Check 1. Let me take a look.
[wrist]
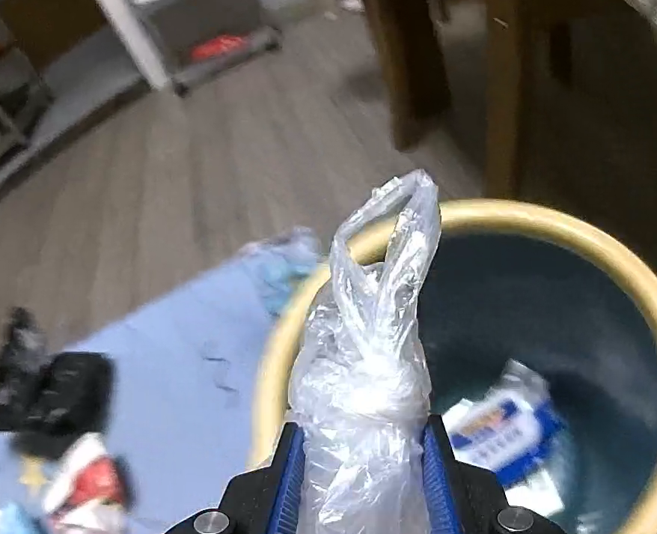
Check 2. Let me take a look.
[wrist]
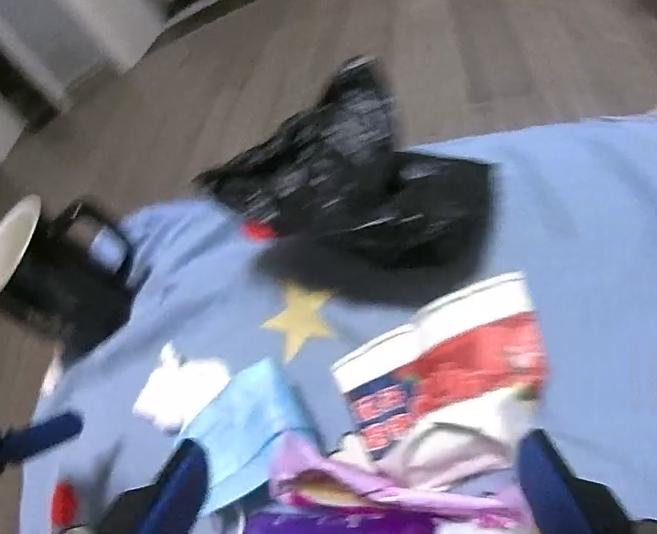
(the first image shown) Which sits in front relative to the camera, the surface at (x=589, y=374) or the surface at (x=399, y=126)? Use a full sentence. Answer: In the comparison between the surface at (x=589, y=374) and the surface at (x=399, y=126), the closer to the camera is the surface at (x=589, y=374).
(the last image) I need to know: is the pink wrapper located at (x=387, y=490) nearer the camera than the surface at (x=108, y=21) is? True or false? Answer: True.
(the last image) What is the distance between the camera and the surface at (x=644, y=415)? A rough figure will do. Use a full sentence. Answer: Looking through the camera, the surface at (x=644, y=415) is about 6 inches away.
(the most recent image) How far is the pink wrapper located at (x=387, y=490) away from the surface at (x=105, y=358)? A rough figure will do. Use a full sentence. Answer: The straight-line distance between the pink wrapper located at (x=387, y=490) and the surface at (x=105, y=358) is 10 inches.
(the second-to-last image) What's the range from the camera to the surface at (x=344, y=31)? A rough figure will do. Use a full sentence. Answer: The surface at (x=344, y=31) lies at roughly 48 inches from the camera.
